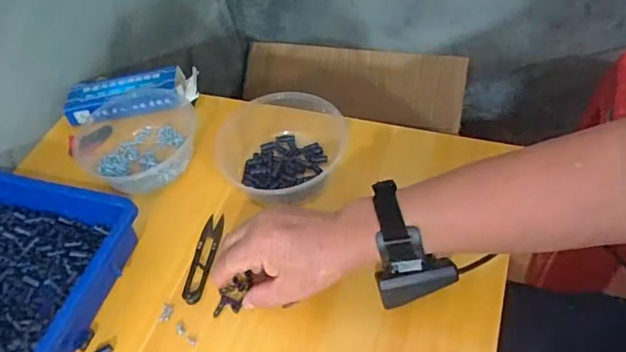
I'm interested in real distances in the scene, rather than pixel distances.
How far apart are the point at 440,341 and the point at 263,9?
0.73m

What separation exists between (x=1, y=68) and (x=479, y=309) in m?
0.60

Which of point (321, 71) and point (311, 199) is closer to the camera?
point (311, 199)

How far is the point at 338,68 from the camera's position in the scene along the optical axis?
1.04 meters

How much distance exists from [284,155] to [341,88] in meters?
0.52

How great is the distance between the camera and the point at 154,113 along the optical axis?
660 millimetres

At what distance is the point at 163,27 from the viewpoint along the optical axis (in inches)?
34.27

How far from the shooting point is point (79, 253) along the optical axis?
1.753 feet

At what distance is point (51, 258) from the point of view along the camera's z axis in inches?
21.03

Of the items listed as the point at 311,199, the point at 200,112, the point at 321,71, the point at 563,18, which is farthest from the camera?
the point at 321,71

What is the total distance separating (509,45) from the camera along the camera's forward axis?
93.1cm

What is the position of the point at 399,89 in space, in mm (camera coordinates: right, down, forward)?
(176, -177, 1053)

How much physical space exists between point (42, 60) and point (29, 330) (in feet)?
1.21

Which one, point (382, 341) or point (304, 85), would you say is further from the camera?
point (304, 85)

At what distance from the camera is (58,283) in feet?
1.70

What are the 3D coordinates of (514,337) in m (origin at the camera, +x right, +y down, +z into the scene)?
(0.175, 0.140, 0.470)

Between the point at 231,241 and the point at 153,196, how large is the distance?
0.536 feet

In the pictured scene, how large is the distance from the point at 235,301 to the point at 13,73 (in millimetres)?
411

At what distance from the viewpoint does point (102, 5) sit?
2.442 ft

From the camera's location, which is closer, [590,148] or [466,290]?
[590,148]

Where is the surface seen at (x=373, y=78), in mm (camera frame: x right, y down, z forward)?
(122, -200, 1046)

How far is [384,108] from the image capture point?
1.09 metres

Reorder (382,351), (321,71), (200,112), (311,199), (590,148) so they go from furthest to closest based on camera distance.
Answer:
(321,71) → (200,112) → (311,199) → (382,351) → (590,148)
